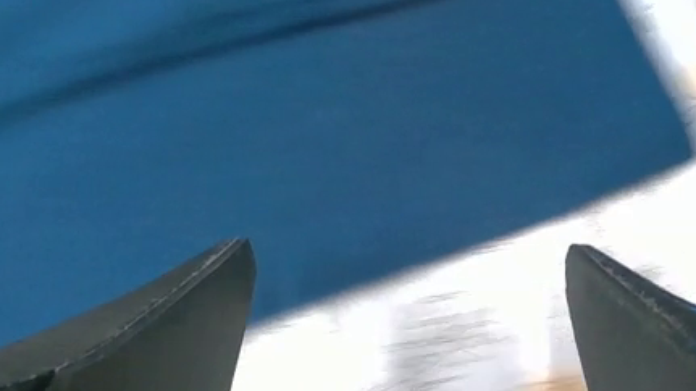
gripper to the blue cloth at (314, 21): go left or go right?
left
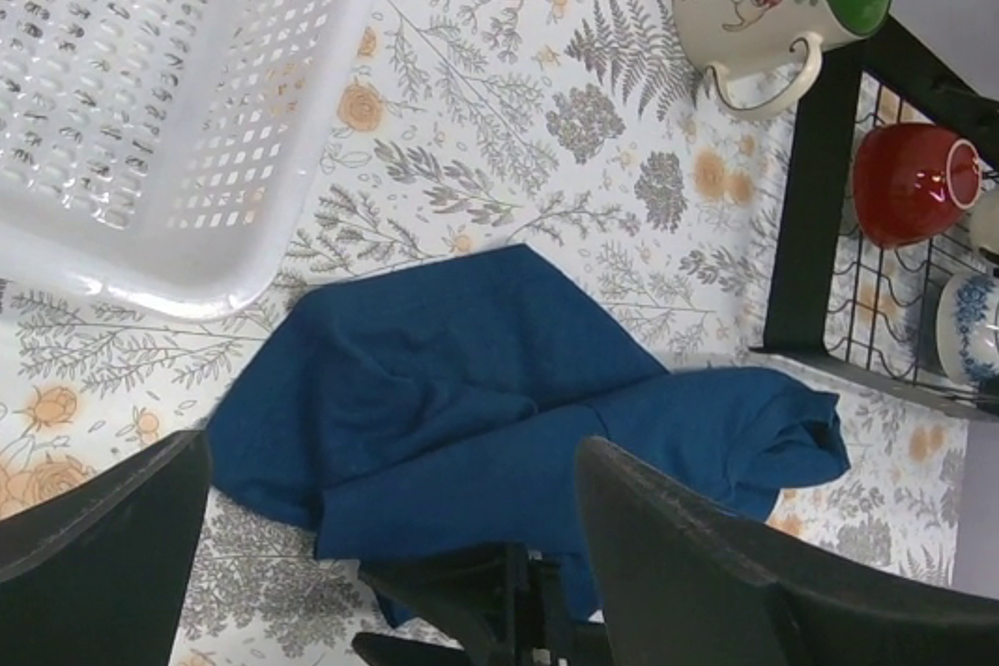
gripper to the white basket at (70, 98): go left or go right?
left
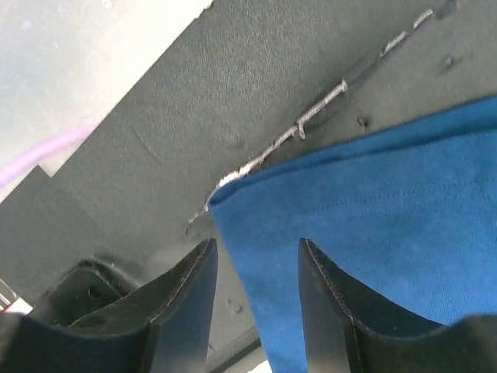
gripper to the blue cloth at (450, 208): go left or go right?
right
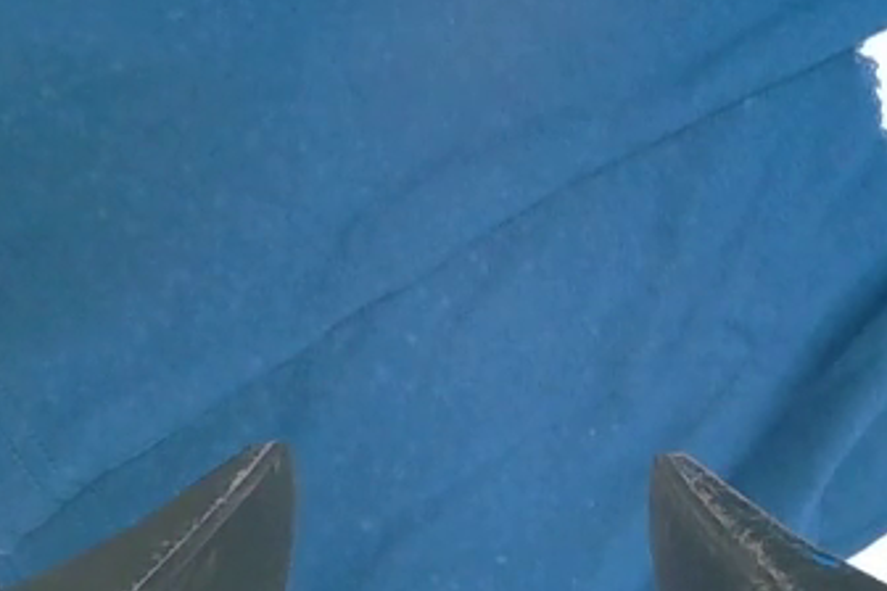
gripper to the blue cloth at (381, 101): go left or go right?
left
